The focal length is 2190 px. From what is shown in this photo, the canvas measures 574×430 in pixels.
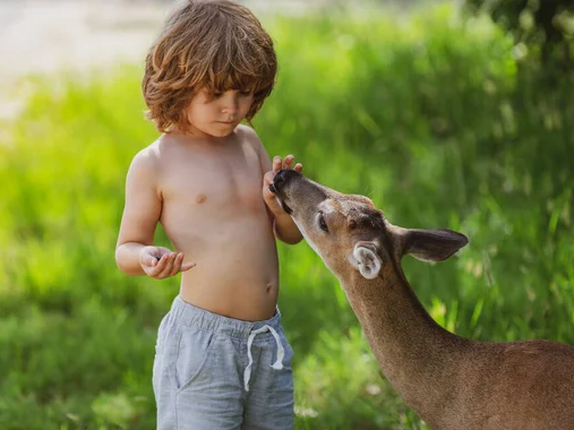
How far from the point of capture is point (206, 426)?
6.17 metres

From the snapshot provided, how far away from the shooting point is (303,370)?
8.86 metres

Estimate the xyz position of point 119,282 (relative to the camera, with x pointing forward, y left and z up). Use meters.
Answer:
(10.64, 0.81, -0.33)

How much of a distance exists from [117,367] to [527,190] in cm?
263

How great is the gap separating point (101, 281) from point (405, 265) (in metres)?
1.50

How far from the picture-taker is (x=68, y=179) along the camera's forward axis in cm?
1276

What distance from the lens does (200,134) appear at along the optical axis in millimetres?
6529

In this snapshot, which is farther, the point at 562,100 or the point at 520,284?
the point at 562,100

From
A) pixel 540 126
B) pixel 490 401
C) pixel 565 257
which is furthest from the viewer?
pixel 540 126

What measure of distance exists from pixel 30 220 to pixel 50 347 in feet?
8.53

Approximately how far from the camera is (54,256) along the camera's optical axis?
11.0 m

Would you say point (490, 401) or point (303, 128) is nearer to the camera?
point (490, 401)

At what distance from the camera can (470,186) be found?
1191cm

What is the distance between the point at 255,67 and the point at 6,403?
270cm

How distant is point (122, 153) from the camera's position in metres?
13.3

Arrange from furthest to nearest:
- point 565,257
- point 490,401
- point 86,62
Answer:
1. point 86,62
2. point 565,257
3. point 490,401

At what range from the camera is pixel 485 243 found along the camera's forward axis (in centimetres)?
1020

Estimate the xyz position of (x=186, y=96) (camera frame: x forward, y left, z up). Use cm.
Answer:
(627, 29, 34)

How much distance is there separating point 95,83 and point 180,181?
9398 millimetres

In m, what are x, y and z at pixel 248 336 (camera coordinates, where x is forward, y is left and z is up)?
(6.30, 0.11, -0.35)

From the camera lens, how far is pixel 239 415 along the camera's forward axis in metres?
6.32

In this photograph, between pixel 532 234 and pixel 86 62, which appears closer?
pixel 532 234

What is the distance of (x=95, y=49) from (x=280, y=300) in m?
9.36
